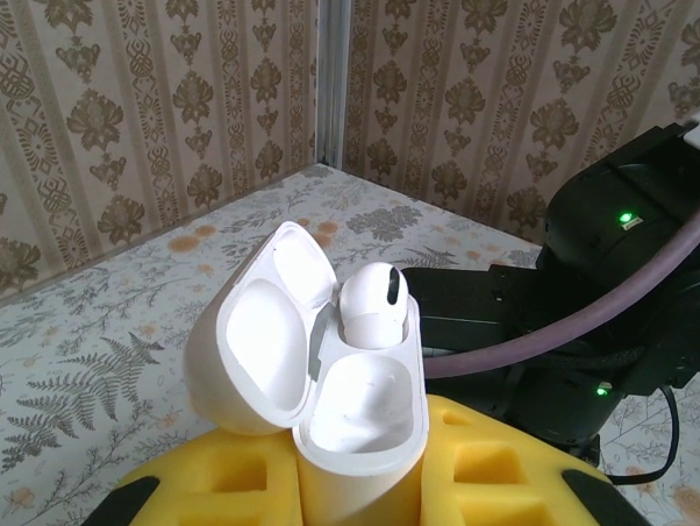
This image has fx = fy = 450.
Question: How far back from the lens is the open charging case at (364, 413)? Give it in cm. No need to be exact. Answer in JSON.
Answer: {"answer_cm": 8}

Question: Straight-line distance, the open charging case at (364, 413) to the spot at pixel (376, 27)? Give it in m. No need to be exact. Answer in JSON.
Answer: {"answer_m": 0.79}

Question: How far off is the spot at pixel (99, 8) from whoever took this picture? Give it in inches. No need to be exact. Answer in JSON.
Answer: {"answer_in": 19}

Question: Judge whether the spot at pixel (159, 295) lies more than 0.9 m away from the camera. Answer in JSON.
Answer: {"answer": false}

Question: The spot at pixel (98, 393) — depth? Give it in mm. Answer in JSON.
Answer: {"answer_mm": 414}

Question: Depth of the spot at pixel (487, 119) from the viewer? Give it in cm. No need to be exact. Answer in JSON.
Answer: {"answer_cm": 70}

